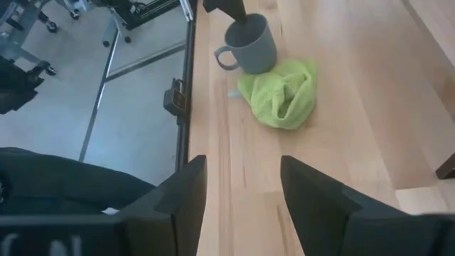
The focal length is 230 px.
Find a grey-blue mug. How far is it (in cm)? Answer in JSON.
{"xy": [249, 39], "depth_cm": 46.6}
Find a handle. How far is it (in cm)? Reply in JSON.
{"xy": [225, 49], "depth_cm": 47.9}
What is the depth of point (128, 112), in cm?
208.7
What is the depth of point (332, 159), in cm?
35.9
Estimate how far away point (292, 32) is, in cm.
51.0
